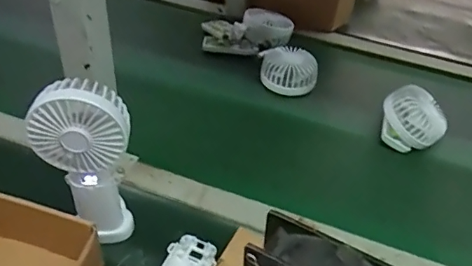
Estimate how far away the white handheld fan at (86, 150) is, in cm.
46.0
